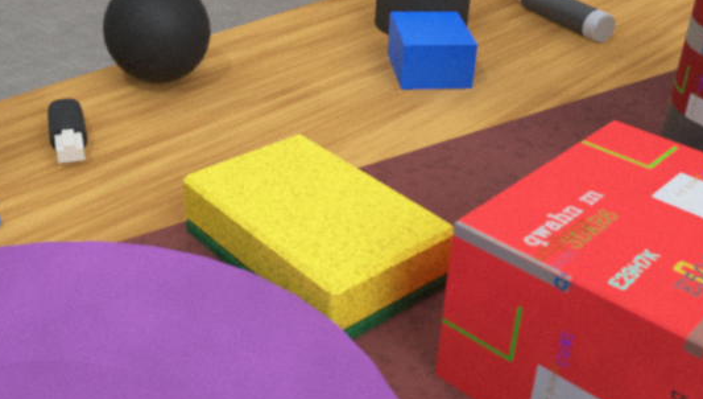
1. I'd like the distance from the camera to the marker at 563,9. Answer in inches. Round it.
Roughly 22 in
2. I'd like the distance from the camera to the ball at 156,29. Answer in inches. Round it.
Roughly 17 in
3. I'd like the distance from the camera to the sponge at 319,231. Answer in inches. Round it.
Roughly 12 in
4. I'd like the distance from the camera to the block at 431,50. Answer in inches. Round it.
Roughly 18 in
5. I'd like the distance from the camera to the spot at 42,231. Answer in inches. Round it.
Roughly 13 in
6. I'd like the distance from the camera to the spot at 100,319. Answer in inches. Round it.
Roughly 11 in
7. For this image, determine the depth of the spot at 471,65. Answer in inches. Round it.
Roughly 18 in
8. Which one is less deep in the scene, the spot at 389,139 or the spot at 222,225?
The spot at 222,225
